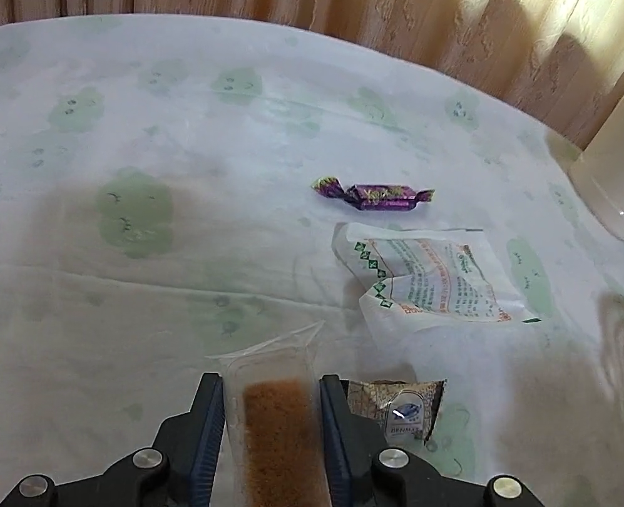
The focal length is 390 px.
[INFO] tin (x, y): Not found.
[INFO] tabletop (x, y): (24, 300)
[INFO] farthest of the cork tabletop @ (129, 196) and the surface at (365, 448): Not in view.
